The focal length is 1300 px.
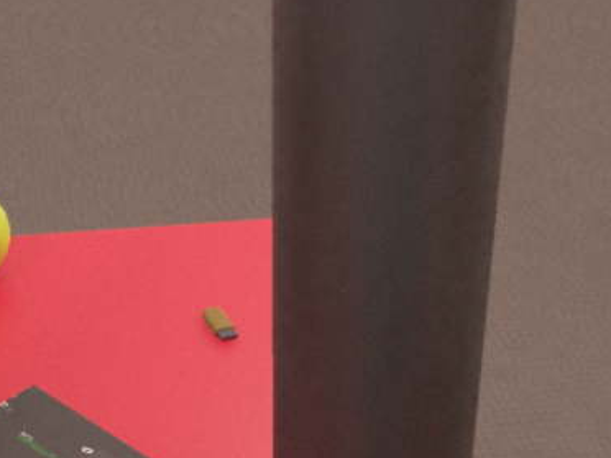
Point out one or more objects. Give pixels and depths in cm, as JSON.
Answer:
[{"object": "plug", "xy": [219, 324], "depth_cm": 100.3}]

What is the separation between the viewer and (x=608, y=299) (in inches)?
90.45

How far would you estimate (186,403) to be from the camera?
92.9 centimetres

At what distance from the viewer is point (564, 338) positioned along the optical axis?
86.01 inches

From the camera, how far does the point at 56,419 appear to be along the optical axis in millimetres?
844
